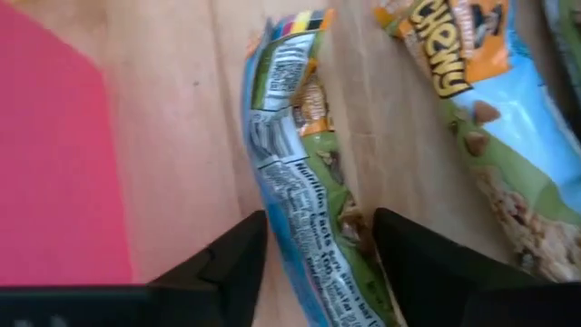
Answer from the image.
### Can you tell me how I should move the hand, sideways, vertically and forward or back, to get to the tan-and-light-blue granola bar @ (300, 163)?
A. left 0.8cm; down 2.8cm; back 2.0cm
B. left 0.8cm; up 2.8cm; back 2.0cm
B

